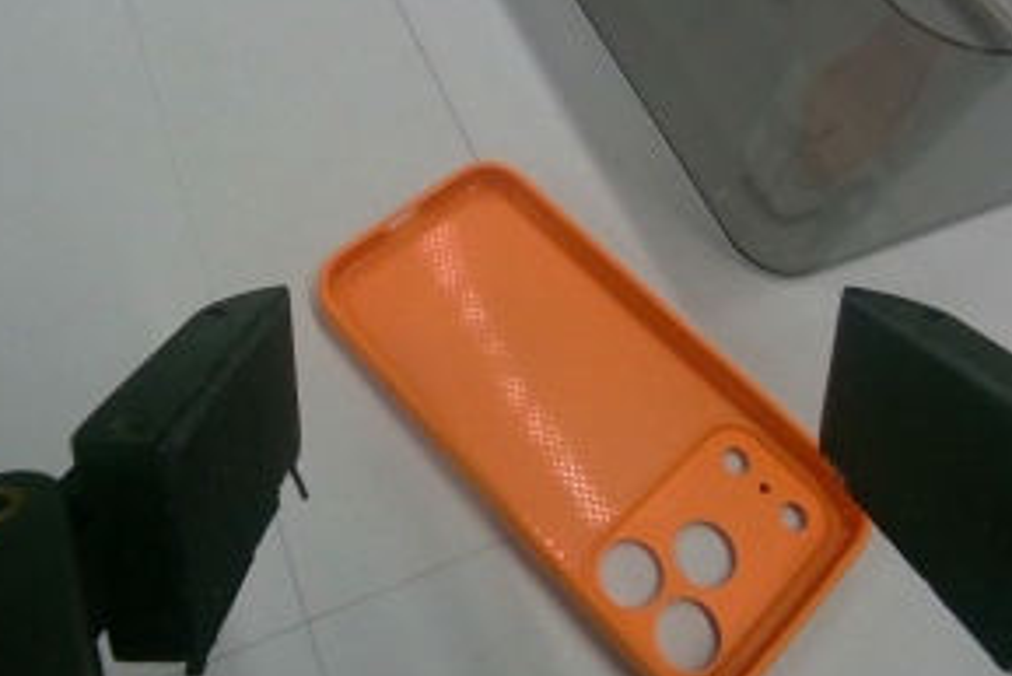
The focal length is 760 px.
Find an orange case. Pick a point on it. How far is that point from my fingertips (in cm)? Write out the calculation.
Where the fingertips would meet: pixel (552, 341), depth ≈ 11.2 cm
Orange case: pixel (600, 422), depth ≈ 21.4 cm
Forward = object depth − fingertip depth = 21.4 − 11.2 = 10.2 cm
Right of the fingertips ≈ 2.1 cm
Down from the fingertips ≈ 2.9 cm
Distance = √(forward² + right² + down²) = √(10.2² + 2.1² + 2.9²) = 10.8 cm
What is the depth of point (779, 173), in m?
0.216
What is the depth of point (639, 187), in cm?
25.4
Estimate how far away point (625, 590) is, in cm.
19.5
